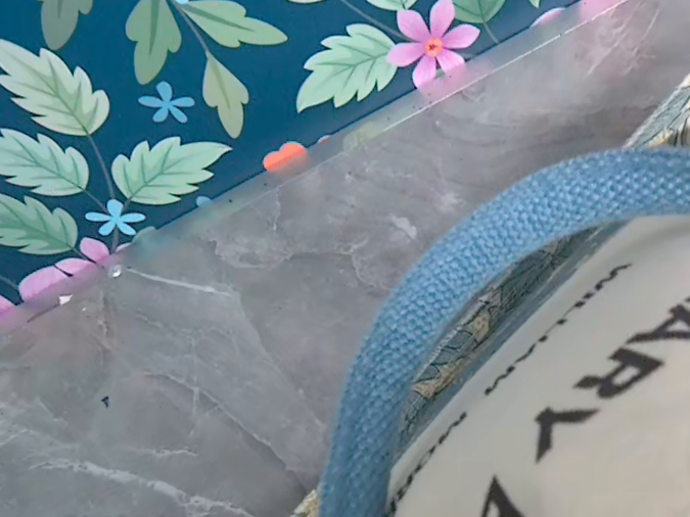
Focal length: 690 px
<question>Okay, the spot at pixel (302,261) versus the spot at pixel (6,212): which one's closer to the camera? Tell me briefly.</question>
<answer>The spot at pixel (302,261) is nearer.</answer>
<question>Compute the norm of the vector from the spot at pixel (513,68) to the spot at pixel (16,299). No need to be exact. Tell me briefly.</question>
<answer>Estimated: 40 cm.</answer>
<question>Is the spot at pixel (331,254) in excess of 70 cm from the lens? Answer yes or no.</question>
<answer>no</answer>
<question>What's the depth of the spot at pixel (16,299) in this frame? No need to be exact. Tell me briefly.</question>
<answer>I'd say 60 cm.</answer>
